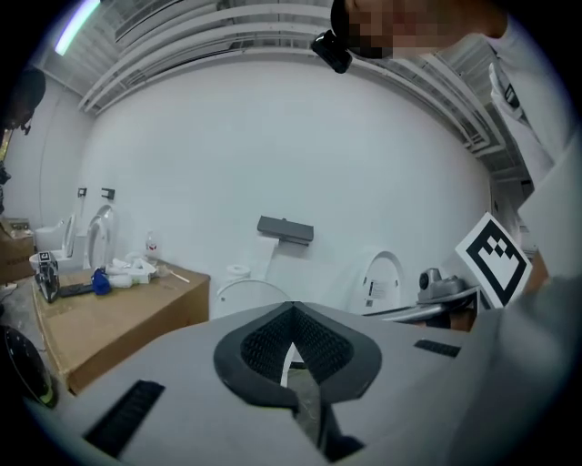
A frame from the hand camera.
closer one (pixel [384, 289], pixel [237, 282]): Pixel [237, 282]
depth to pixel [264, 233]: 27.5 inches
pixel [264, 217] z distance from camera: 28.6 inches
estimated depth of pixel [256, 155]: 29.4 inches
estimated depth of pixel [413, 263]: 31.6 inches
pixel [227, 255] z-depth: 29.9 inches
